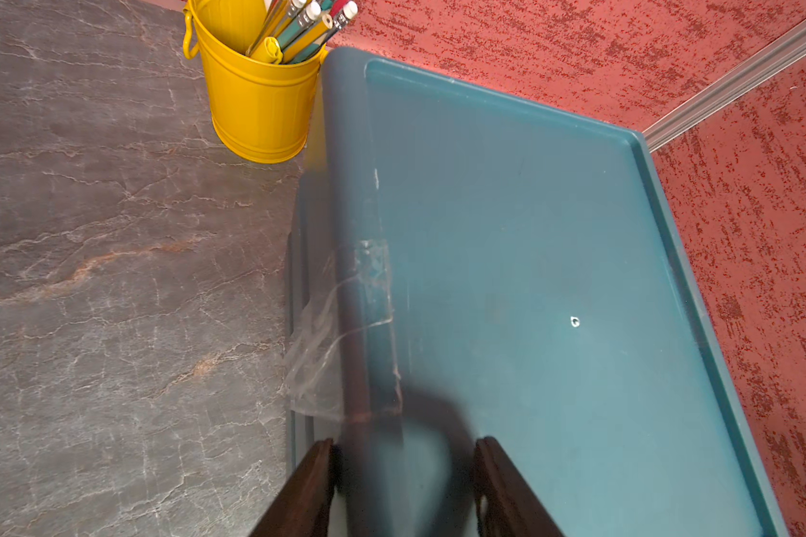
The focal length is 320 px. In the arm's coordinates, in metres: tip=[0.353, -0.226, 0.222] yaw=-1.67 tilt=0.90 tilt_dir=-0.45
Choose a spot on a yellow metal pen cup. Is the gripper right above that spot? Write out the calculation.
Yellow metal pen cup: at (262, 97)
Where the gripper would land: (404, 455)
Gap right in the picture ≈ -0.069 m
Gap up in the picture ≈ 0.227 m
Picture right, in the arm's axes = (cos(yaw), sin(yaw)) = (cos(-1.67), sin(-1.67)) = (-0.099, -0.995)
Picture up, in the arm's axes = (-sin(yaw), cos(yaw)) = (0.995, -0.099)
Move = gap right · picture right + gap up · picture up = -0.069 · (-0.099, -0.995) + 0.227 · (0.995, -0.099) = (0.233, 0.046) m
Target = tip + move = (0.353, -0.226) + (0.233, 0.046) = (0.586, -0.180) m
Length of the move = √(0.233² + 0.046²) = 0.237 m
Lined up (within 0.02 m)? 0.237 ≥ 0.02, so no
